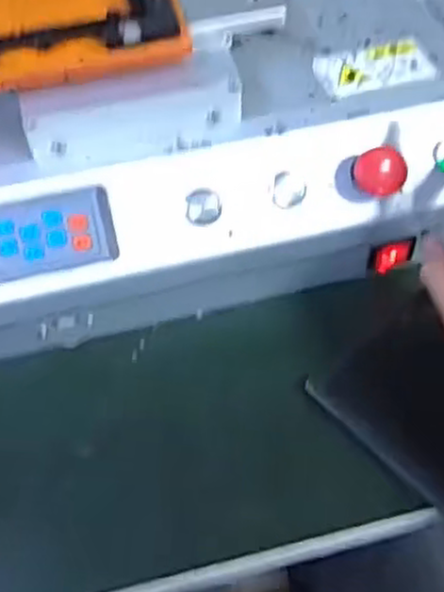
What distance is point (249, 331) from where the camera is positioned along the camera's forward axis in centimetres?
48.6

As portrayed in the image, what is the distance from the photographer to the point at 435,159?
0.43 m

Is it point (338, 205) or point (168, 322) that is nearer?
point (338, 205)

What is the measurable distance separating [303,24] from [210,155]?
4.87 inches

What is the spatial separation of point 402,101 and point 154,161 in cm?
14.9

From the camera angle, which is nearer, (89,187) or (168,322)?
(89,187)

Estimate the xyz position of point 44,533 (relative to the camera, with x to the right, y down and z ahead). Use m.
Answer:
(-0.097, 0.128, 0.423)

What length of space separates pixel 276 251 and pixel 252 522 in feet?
0.50

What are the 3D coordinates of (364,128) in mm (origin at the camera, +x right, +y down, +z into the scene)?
(82, -97, 422)

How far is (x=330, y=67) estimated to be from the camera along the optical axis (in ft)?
1.46

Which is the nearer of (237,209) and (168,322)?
(237,209)

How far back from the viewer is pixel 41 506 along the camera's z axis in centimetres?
43.0

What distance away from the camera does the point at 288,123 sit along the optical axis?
0.42 meters

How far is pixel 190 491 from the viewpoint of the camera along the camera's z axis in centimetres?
43.7

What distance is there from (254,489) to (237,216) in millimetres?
156

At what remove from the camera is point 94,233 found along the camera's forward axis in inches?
15.90

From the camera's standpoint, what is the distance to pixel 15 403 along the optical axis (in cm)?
46.2

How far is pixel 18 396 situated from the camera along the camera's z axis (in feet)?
1.53

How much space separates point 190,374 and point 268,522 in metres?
0.10

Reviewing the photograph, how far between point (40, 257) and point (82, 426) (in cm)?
11.4

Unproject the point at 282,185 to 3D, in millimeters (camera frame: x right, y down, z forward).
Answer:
(34, -63, 416)
